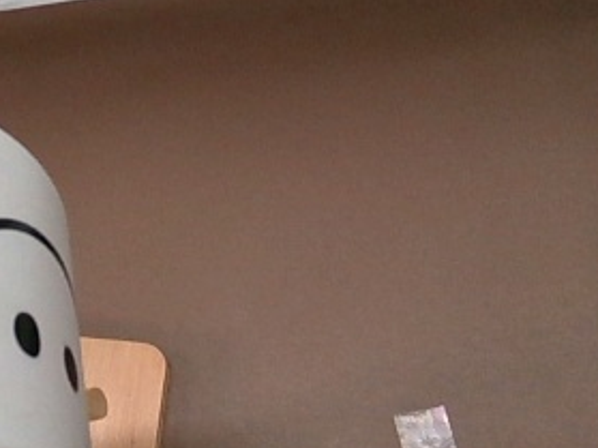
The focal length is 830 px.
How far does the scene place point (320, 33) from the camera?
48.8 centimetres

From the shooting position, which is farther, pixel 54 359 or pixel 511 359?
pixel 511 359

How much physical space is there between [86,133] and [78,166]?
0.021m

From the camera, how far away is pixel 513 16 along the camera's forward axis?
491mm

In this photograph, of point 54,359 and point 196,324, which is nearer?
point 54,359

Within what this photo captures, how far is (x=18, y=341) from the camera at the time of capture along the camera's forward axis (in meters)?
0.140

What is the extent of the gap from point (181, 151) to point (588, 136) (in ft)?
0.702

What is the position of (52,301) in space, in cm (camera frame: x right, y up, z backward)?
(-4.8, -1.5, -15.7)

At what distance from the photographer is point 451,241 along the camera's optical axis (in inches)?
17.29

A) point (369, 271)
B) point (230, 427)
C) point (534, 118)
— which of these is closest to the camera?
point (230, 427)

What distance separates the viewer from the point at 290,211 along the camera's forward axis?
445 mm

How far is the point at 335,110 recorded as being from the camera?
46.9 centimetres

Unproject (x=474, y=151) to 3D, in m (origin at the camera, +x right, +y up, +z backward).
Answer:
(0.090, 0.039, -0.459)

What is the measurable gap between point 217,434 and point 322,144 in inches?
6.47

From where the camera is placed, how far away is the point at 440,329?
422 mm

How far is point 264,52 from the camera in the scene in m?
0.483

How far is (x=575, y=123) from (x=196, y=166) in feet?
0.660

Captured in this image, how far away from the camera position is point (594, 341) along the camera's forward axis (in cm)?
42.0

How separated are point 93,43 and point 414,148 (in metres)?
0.198

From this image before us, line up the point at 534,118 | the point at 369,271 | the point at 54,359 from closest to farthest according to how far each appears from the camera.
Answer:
the point at 54,359, the point at 369,271, the point at 534,118

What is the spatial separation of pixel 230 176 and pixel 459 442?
0.176 metres

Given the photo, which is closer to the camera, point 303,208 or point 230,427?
point 230,427

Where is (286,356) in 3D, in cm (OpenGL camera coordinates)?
(-0.8, -6.5, -41.6)
